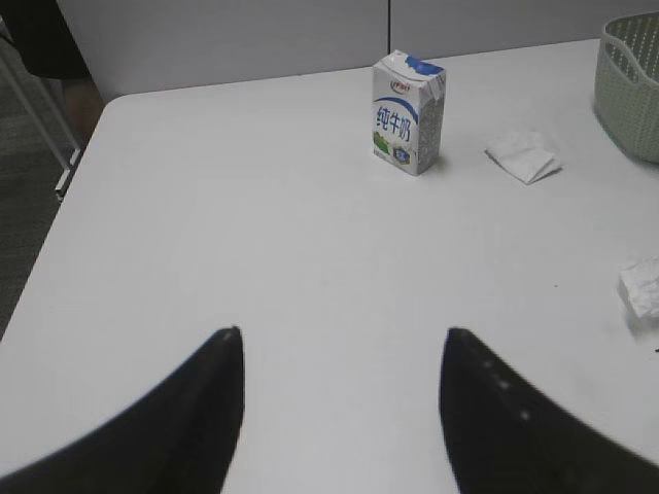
Tell me how far it is between the small wad located at <523, 156> and the spot at <101, 379>.
=> 17.0 inches.
By what amount is the spot at <553, 57> deeper than the spot at <101, 379>?
=> 10.8 inches.
What's the distance to the small wad located at <523, 156> from the camera position?
=> 20.2 inches.
Relative to the camera, is the spot at <656, 234> nearer than the spot at <214, 44>? True or false?
=> True.
What's the depth to the spot at <254, 236>?
=> 18.6 inches.
Identify the one closer to the camera: the spot at <295, 38> or the spot at <88, 294>.
=> The spot at <88, 294>.
The spot at <214, 44> is how far from the spot at <295, 38>?
=> 3.9 inches.
Measure the straight-line distance from the spot at <254, 236> to the spot at <88, 294>.
=> 5.9 inches.
